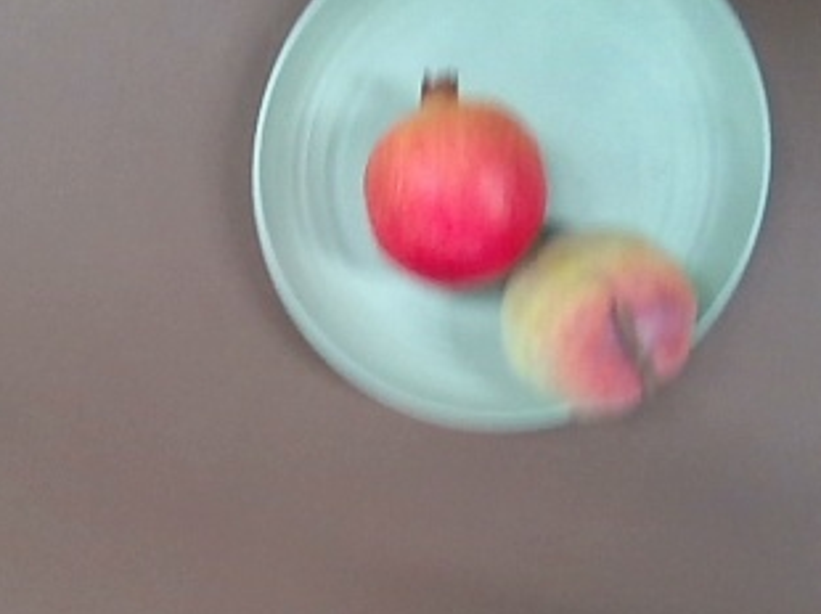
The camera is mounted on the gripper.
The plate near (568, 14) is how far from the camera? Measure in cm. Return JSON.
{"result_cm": 45.0}

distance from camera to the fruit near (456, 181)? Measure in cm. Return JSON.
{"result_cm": 40.4}

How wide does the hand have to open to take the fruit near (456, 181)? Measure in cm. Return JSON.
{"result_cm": 7.5}

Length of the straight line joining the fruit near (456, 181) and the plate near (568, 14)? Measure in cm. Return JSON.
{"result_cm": 11.2}

